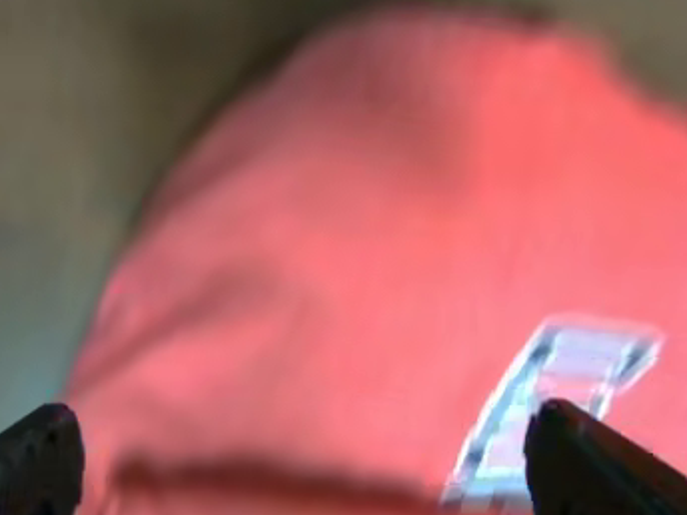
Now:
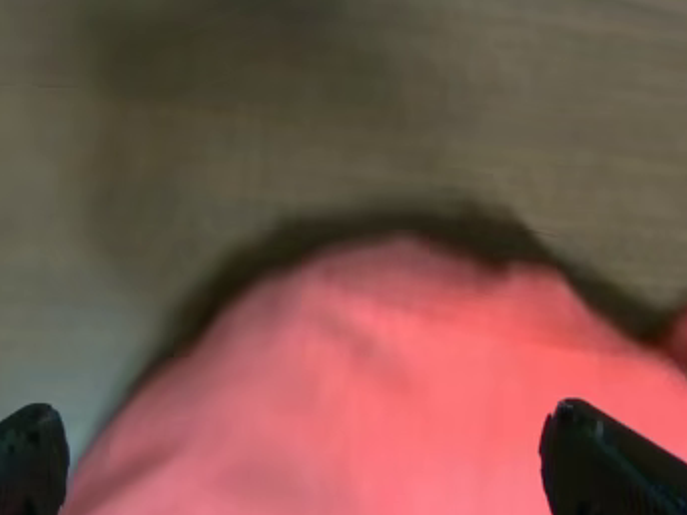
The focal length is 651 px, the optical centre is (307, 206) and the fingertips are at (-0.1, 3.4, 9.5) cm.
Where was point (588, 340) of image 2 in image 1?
[628, 119]
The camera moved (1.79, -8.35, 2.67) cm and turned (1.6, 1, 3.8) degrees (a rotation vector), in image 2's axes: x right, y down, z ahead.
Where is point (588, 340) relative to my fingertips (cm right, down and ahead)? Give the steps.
Match in image 1: (628, 119)
Lens distortion: small
With the camera's turn undone = (628, 119) rotated by (-1.6, -1, -3.8) degrees = (607, 118)
Parallax in y = 118 - 340 = -222 px
Pixels from centre = 118 - 206 = -88 px
Depth = (focal length * move down - pixels from centre * move ahead) / parallax = (651 * (-8.35) - (-88) * 2.67) / (-222) = (-5435.85 - (-234.96)) / (-222) = -5200.89 / (-222) = 23.4 cm
Right of the camera = (x - centre x) * depth / focal length = (588 - 307) * 23.4 / 651 = 10.1 cm
Down from the camera = (y - centre y) * depth / focal length = (340 - 206) * 23.4 / 651 = 4.8 cm
Offset = (right, down, depth) - fingertips = (10.1, 4.8, 23.4) - (-0.1, 3.4, 9.5) = (10.2, 1.4, 13.9) cm
Is that point where the fingertips would close? no
